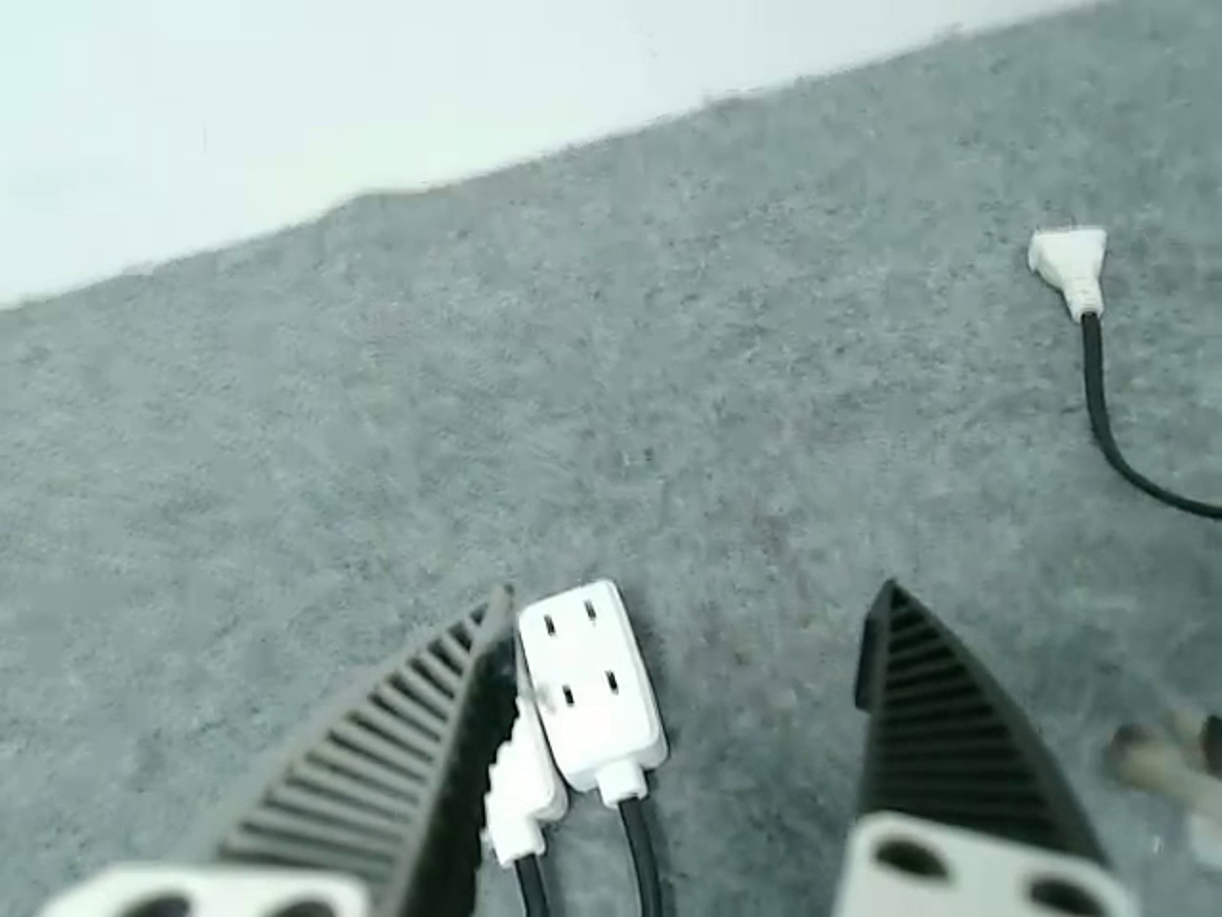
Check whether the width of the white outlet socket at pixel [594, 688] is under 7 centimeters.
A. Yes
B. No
A
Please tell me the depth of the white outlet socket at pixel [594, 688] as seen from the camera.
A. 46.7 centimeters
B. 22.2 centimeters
B
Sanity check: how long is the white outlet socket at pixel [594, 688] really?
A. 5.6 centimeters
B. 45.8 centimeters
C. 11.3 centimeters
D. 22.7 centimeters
A
